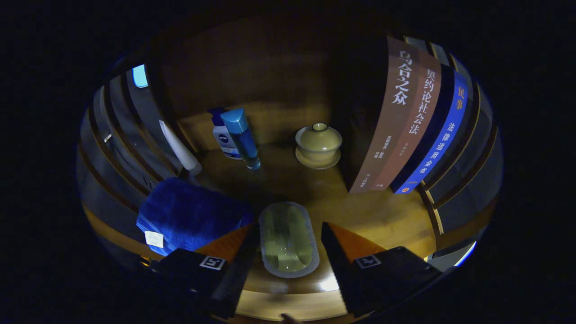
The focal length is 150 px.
The spot at [345, 76] — depth? Give it in meters. Roughly is fine.
0.18 m

Is the camera closer to the lidded cup at [319, 145] than to the oval soap-dish-like tray at [288, 239]?
no

From where this photo was taken, how far away is the wooden countertop at [382, 216]? Give it in meters. Roughly is fine.
0.20 m

Range to the spot at [378, 178]? Give it in meters. Roughly is fine.
0.20 m

